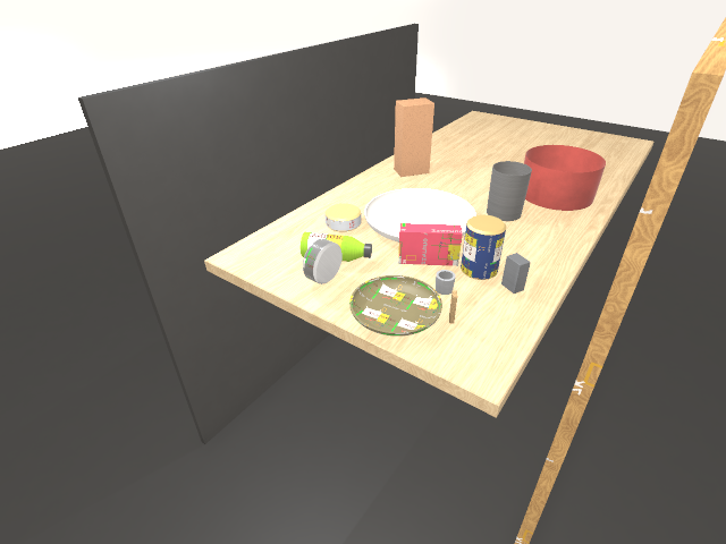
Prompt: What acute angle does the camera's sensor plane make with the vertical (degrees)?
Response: 35

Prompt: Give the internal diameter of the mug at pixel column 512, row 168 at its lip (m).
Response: 0.08

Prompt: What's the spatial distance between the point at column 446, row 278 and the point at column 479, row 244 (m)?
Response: 0.09

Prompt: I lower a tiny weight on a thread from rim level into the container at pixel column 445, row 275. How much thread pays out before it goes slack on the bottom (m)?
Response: 0.03

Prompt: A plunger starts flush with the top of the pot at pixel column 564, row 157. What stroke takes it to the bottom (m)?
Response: 0.10

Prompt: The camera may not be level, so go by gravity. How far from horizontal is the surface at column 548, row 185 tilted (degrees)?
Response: 89

